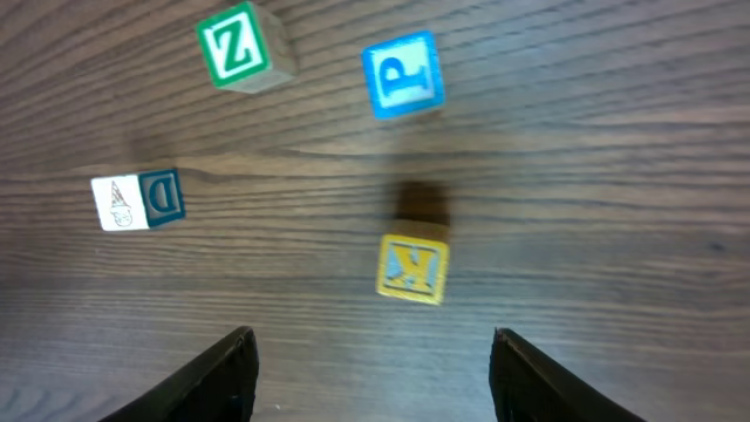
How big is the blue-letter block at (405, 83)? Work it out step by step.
Physical size ≈ 3.0 cm
Edge pixels: (396, 38), (411, 113)
Size in pixels = √((411 - 396)² + (113 - 38)²) = 76 px
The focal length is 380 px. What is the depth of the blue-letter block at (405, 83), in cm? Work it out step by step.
Distance from the camera = focal length × physical size / size in pixels = 380 × 3.0 / 76 = 15.0 cm
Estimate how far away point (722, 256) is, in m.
0.167
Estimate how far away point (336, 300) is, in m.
0.216
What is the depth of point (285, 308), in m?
0.225
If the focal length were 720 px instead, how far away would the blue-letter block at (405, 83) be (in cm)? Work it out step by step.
Distance from the camera = focal length × physical size / size in pixels = 720 × 3.0 / 76 = 28.4 cm
